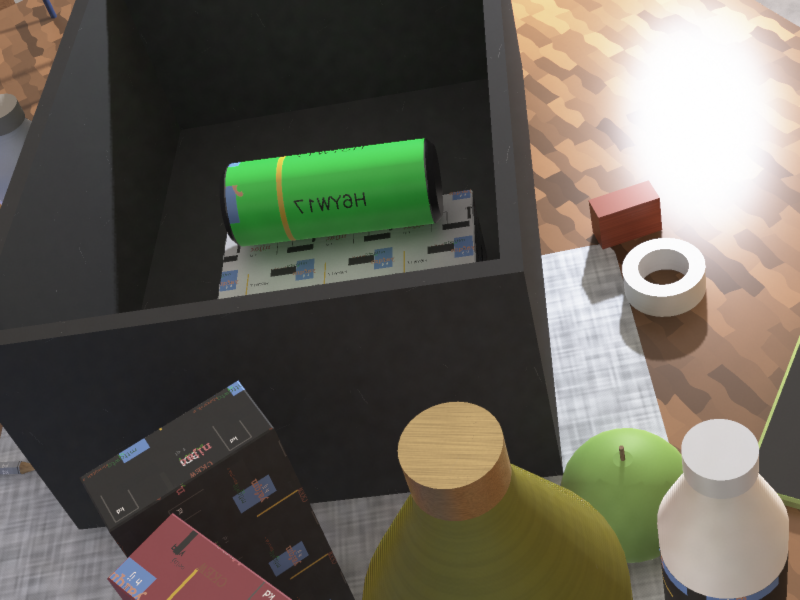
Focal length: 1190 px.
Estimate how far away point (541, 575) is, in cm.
35.0
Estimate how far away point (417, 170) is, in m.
0.719
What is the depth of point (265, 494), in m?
0.566
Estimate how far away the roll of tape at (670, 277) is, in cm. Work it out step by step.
True size ≈ 5.1 cm
Endpoints: (623, 277), (705, 277)
Size in the image = 705 - 623 = 82 px
Distance from the camera = focal length × true size / size in the image = 1190 × 5.1 / 82 = 74.0 cm
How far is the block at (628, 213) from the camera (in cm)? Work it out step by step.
True size ≈ 4.6 cm
Endpoints: (592, 225), (659, 203)
Size in the image = √((659 - 592)² + (225 - 203)²) = 71 px
Distance from the camera = focal length × true size / size in the image = 1190 × 4.6 / 71 = 77.1 cm
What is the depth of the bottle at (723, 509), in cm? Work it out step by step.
True size ≈ 5.2 cm
Endpoints: (659, 509), (785, 509)
Size in the image = 785 - 659 = 126 px
Distance from the camera = focal length × true size / size in the image = 1190 × 5.2 / 126 = 49.1 cm
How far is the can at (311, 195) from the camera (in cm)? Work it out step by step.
True size ≈ 13.6 cm
Endpoints: (221, 207), (440, 179)
Size in the image = √((440 - 221)² + (207 - 179)²) = 221 px
Distance from the camera = focal length × true size / size in the image = 1190 × 13.6 / 221 = 73.2 cm
